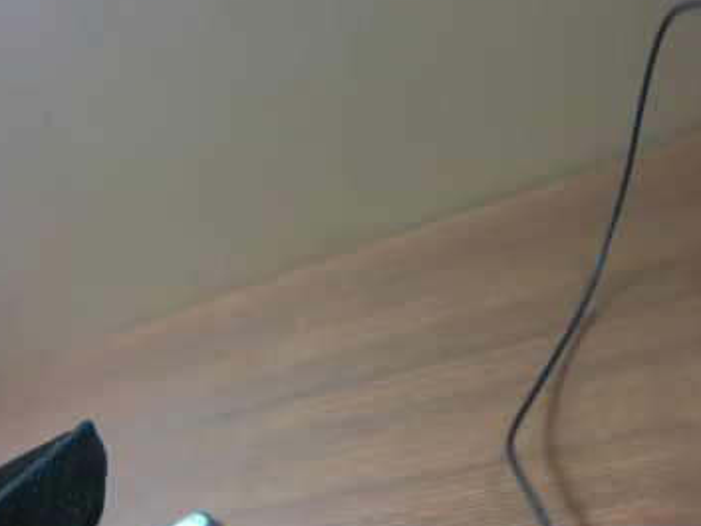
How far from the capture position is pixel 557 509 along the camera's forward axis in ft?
0.983

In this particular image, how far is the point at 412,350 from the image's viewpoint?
0.473 m

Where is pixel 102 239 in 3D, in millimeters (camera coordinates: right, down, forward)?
(-275, -28, 749)

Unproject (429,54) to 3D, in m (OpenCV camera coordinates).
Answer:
(0.072, -0.188, 0.566)

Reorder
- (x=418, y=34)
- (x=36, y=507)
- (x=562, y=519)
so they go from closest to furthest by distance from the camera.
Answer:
(x=36, y=507), (x=562, y=519), (x=418, y=34)

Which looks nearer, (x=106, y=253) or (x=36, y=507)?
(x=36, y=507)

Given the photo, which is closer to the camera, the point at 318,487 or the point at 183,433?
the point at 318,487

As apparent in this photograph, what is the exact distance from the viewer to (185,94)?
0.636 meters

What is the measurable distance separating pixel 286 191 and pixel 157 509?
325mm

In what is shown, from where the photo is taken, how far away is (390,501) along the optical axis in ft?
1.177

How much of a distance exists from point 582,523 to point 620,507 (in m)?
0.018

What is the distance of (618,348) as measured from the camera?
1.203 feet

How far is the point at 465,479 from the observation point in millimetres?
343

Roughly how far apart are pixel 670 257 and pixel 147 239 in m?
0.543

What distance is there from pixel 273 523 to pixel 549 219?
0.322m

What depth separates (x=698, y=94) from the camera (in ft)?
1.749

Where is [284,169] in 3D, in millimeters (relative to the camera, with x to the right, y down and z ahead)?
(-64, -95, 657)

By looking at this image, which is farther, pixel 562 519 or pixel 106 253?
pixel 106 253

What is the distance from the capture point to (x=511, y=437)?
0.351 metres

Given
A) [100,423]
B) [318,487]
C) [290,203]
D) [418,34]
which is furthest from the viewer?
[290,203]

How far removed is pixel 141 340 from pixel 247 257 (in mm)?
155

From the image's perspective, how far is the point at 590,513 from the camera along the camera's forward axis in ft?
0.948

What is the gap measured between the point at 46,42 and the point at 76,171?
0.136 m
